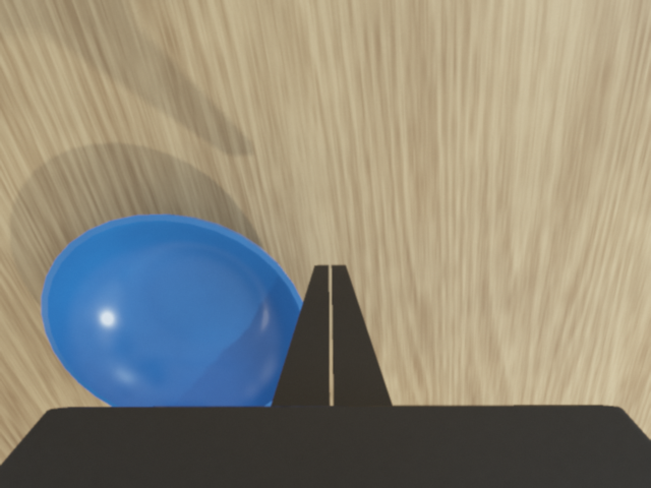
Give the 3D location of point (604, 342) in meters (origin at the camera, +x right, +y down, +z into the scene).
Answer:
(0.190, 0.067, 0.244)

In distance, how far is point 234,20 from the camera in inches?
6.39

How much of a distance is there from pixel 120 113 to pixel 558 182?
0.761 ft

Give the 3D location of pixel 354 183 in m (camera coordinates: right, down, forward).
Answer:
(0.016, -0.033, 0.195)

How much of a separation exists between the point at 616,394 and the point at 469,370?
0.384ft

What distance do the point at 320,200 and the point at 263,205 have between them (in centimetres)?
3.2

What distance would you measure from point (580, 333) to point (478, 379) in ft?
0.240

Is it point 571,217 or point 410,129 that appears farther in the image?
point 571,217

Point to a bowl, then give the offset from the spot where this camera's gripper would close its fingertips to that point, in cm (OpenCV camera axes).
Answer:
(170,313), offset (-9.8, 3.2, 6.7)

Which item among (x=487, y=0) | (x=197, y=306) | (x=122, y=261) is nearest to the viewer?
(x=487, y=0)

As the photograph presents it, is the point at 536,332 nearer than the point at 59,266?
No

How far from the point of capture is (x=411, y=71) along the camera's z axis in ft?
0.566

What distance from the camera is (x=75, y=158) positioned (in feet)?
0.609

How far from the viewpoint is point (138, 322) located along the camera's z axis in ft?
0.730

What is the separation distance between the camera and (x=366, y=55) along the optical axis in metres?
0.169

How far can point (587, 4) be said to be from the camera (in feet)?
0.534

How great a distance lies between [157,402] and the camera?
0.222 m

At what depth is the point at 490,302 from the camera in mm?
229
